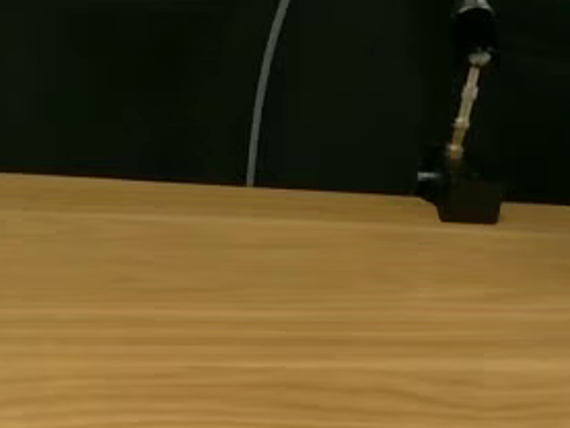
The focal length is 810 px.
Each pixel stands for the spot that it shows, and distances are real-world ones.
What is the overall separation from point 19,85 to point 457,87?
0.348m

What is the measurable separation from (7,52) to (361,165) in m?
0.317

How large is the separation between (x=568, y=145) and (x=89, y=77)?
17.39 inches

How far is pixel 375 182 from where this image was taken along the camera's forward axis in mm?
752

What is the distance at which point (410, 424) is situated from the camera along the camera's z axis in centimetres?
37.5

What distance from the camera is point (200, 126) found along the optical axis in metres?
0.702

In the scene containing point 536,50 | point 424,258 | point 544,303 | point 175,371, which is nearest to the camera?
point 175,371

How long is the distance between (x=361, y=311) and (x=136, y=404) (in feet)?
0.528

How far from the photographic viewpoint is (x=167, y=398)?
1.200 ft

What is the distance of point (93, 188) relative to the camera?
0.583 meters

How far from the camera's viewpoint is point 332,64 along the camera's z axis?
704mm

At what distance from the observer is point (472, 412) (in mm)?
391

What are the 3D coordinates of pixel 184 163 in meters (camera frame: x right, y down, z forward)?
(-0.089, -0.043, 0.713)

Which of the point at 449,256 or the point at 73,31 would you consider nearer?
the point at 449,256

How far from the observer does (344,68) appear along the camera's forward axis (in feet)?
2.322

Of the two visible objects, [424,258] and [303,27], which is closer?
[424,258]

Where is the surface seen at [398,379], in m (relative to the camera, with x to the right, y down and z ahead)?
(0.057, 0.084, 0.407)

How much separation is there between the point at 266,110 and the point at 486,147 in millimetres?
212

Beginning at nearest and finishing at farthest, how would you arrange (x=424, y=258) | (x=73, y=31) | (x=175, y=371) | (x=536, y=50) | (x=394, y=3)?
(x=175, y=371), (x=424, y=258), (x=73, y=31), (x=394, y=3), (x=536, y=50)

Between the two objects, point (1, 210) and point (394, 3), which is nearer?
point (1, 210)

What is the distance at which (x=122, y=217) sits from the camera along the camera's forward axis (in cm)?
54.4

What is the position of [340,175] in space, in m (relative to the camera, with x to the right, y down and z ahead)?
(0.049, -0.033, 0.744)

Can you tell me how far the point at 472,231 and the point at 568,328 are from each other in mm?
135
